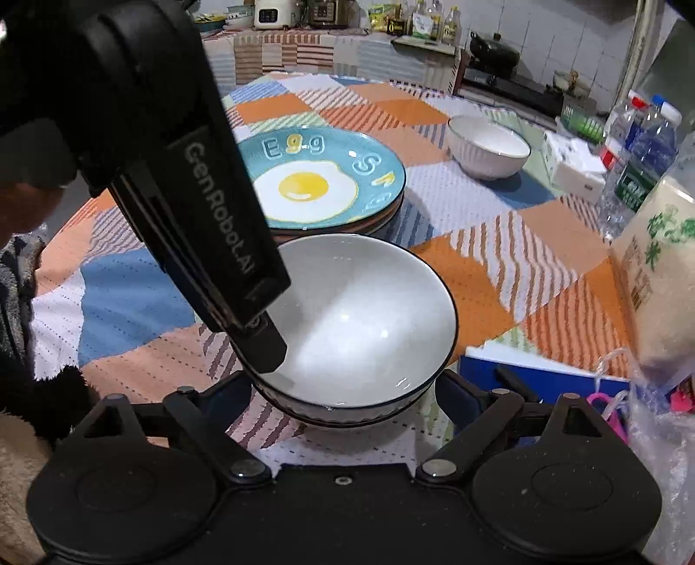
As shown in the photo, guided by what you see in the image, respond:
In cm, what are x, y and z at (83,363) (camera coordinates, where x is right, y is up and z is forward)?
(-22.1, -5.2, 20.9)

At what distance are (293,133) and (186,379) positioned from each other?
0.30m

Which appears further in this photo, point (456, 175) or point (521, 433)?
point (456, 175)

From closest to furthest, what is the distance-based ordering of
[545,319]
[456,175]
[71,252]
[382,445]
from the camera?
[382,445]
[545,319]
[71,252]
[456,175]

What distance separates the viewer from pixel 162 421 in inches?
3.05

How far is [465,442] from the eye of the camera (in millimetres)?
66

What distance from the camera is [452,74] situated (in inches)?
42.16

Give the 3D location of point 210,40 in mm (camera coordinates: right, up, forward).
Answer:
(-693, 1380, 1175)

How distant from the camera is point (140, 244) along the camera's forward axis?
29.4cm

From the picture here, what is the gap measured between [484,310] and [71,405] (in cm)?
34.3

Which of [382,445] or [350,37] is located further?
[350,37]

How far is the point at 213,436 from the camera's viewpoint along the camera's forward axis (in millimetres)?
68

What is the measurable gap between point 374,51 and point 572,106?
100.8 centimetres

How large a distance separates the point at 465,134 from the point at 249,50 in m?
1.44

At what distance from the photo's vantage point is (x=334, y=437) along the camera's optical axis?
196 millimetres

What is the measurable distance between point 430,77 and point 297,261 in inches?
55.41

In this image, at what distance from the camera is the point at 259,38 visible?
3.743ft

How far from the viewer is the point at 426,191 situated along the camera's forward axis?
363 millimetres

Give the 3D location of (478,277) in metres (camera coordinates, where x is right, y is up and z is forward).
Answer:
(0.125, 0.024, 0.281)

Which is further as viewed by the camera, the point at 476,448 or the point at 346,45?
the point at 346,45

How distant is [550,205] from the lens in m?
0.38

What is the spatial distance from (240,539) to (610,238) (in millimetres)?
519

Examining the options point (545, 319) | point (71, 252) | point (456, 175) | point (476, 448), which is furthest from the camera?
point (456, 175)
